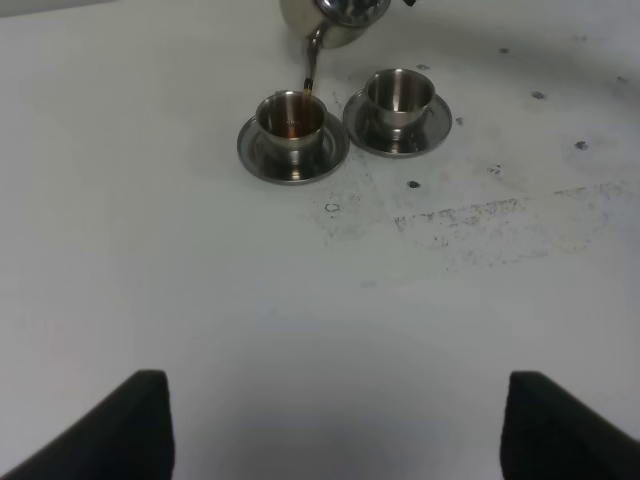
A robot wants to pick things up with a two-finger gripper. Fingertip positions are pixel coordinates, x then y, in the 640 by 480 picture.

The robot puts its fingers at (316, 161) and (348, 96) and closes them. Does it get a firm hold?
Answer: No

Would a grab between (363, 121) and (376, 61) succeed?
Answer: No

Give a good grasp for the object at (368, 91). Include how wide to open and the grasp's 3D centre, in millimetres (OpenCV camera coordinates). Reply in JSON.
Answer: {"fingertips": [[346, 124], [449, 126]], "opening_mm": 89, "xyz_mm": [69, -81, 432]}

